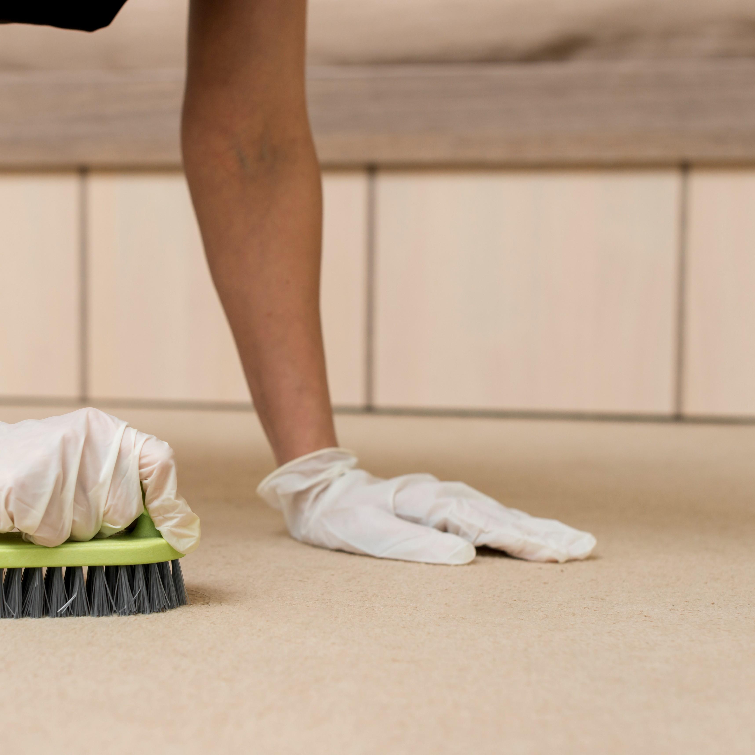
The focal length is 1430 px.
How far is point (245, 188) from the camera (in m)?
1.03
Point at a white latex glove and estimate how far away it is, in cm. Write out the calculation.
Location: (406, 514)
Edge pixels: (257, 489), (592, 548)
Apparent size = √((592 − 257)² + (548 − 489)²) = 340 px
Actual size ≈ 22.4 cm
Depth = focal length × actual size ÷ apparent size = 1430 × 22.4 ÷ 340 = 94.2 cm
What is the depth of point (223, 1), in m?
1.01
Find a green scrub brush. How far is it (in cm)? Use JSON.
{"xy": [66, 582], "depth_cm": 79.6}
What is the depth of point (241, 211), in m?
1.03
